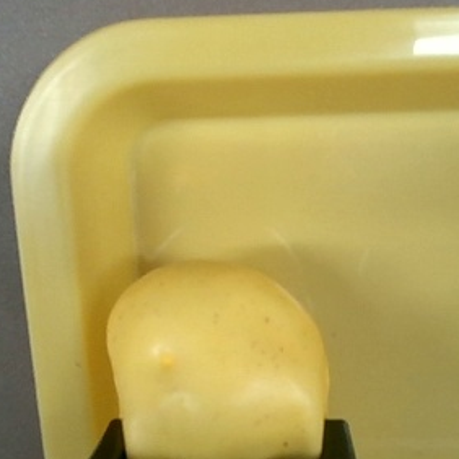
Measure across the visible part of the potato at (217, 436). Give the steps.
Physical size ~ 4.4 cm
Endpoints: (125, 444), (325, 428)
Size in pixels = sqrt((325 - 125)**2 + (444 - 428)**2) = 201 px
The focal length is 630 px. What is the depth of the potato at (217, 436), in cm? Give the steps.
Depth = focal length * physical size / size in pixels = 630 * 4.4 / 201 = 13.8 cm
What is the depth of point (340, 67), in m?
0.169
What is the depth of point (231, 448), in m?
0.130
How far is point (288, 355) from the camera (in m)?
0.137
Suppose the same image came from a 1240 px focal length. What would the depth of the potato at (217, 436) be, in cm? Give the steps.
Depth = focal length * physical size / size in pixels = 1240 * 4.4 / 201 = 27.1 cm
